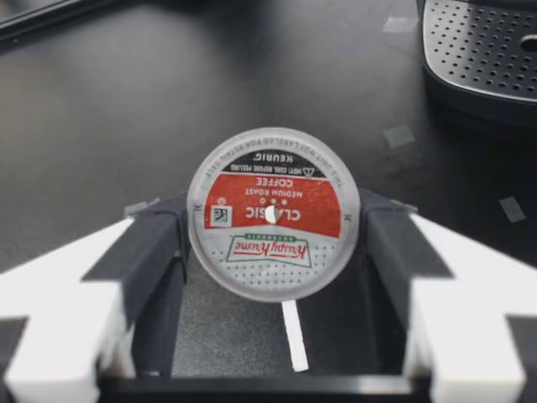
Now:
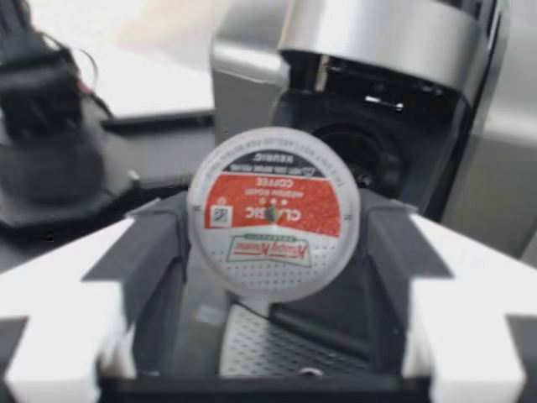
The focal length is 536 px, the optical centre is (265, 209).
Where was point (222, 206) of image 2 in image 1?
moved
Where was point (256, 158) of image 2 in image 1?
moved
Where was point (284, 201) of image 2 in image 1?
moved
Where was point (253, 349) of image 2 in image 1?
[455, 29]
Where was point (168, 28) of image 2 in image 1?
out of view
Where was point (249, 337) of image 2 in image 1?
[448, 19]
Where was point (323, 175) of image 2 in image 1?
moved
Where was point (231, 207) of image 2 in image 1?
moved
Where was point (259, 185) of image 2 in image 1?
moved
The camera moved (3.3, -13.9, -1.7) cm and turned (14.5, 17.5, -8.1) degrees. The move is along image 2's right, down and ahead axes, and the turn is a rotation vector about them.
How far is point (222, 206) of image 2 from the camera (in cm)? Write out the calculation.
In image 1: it moved, so can't triangulate
Estimated depth ≈ 11.9 cm
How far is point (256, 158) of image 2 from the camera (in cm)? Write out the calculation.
In image 1: it moved, so can't triangulate
Estimated depth ≈ 11.7 cm
